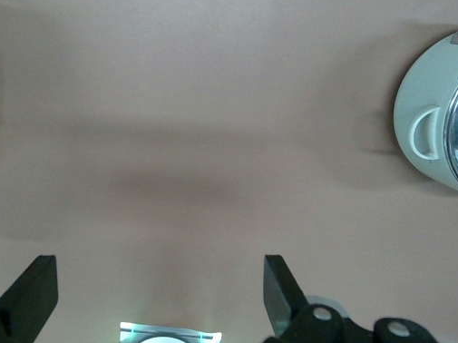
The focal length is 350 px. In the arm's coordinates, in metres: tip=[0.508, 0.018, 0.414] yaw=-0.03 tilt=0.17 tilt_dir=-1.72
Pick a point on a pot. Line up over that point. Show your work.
Pot: pixel (434, 126)
Going straight down, the gripper lands at: (181, 102)
Gap right in the picture ≈ 0.330 m
Gap up in the picture ≈ -0.016 m
Picture right, in the arm's axes = (cos(yaw), sin(yaw)) = (cos(-0.03), sin(-0.03)) = (1.000, -0.030)
Picture up, in the arm's axes = (-sin(yaw), cos(yaw)) = (0.030, 1.000)
Move = gap right × picture right + gap up × picture up = 0.330 × (1.000, -0.030) + (-0.016) × (0.030, 1.000) = (0.330, -0.026) m
Goal = tip + move = (0.508, 0.018) + (0.330, -0.026) = (0.838, -0.008) m
Length of the move = √(0.330² + (-0.026)²) = 0.331 m
Lined up before the move (within 0.02 m)? 0.331 ≥ 0.02, so no
